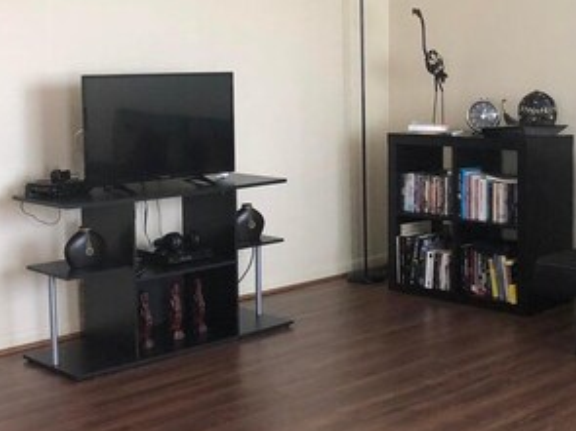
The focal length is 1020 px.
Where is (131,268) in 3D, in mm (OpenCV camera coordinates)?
(-666, 223, 4393)

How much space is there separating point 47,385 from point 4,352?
0.55m

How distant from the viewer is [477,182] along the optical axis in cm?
515

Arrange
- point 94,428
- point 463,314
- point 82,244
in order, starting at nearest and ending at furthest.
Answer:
point 94,428 < point 82,244 < point 463,314

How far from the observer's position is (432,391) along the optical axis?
155 inches

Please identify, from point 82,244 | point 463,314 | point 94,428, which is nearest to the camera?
point 94,428

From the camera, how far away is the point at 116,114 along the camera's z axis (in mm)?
4372

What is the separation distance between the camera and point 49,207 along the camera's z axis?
453 cm

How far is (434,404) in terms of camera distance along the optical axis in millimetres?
3771

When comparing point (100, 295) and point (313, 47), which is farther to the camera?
point (313, 47)

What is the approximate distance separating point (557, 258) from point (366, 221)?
1702 mm

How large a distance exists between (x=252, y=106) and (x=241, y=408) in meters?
2.09

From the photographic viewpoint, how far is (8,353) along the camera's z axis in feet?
14.9

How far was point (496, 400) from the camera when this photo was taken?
3790mm

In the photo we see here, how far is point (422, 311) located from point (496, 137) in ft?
3.11

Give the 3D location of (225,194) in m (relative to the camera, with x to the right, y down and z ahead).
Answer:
(-0.29, -0.10, 4.75)

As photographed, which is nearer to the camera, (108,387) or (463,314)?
(108,387)

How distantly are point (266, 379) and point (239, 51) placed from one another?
76.3 inches

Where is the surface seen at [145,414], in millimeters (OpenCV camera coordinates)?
(-513, 716, 3732)

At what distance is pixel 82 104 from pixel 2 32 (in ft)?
1.69

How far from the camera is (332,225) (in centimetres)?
592

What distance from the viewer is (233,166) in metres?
4.87

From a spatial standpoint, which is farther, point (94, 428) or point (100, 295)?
point (100, 295)
